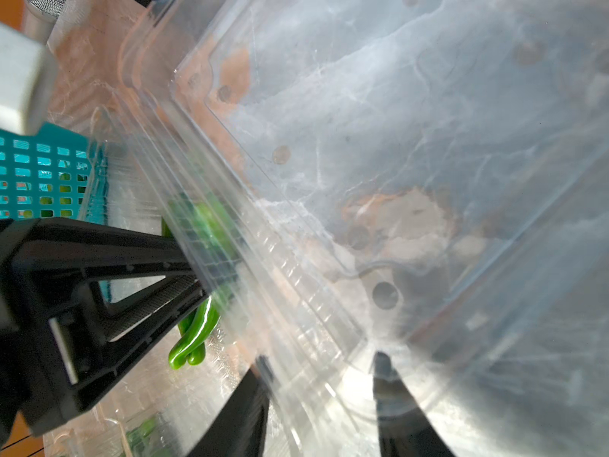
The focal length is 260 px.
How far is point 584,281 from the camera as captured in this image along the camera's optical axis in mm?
72

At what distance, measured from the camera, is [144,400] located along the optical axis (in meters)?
0.26

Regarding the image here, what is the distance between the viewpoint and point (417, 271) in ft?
0.33

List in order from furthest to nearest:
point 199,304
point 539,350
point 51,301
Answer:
point 199,304 > point 51,301 > point 539,350

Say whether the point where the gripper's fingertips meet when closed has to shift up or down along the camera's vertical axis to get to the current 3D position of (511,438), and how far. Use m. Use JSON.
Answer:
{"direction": "down", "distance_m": 0.019}

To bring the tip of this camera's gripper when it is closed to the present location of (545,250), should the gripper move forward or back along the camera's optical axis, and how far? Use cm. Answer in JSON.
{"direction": "back", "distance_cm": 1.9}

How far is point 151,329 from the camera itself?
0.13 metres

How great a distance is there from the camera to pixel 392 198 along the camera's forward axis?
105 millimetres

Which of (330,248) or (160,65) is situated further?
(160,65)

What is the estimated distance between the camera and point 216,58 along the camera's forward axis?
0.17 m

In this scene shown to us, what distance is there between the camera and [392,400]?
2.79 inches

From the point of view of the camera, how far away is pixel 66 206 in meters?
0.26

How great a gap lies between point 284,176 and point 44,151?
0.25 m

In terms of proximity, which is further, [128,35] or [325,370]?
[128,35]

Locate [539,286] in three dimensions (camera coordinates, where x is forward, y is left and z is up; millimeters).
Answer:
(78, -76, -18)

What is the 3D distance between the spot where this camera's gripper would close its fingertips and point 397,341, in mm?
35

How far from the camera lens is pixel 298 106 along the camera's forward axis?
131 mm

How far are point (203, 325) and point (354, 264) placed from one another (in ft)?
0.35

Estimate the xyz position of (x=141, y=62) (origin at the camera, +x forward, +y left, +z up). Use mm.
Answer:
(229, 141, 134)

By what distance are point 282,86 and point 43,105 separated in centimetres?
9.9

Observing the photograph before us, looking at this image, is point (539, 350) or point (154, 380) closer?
point (539, 350)

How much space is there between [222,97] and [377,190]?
0.12 meters

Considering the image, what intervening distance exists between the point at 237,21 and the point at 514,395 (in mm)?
215

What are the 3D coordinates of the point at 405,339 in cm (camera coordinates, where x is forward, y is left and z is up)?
(10.5, -4.2, -4.3)

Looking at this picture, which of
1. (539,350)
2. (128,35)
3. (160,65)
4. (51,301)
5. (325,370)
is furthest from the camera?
(128,35)

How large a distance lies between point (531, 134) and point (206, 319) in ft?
0.59

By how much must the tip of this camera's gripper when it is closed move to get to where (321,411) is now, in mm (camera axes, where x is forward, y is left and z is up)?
(36, -2, -38)
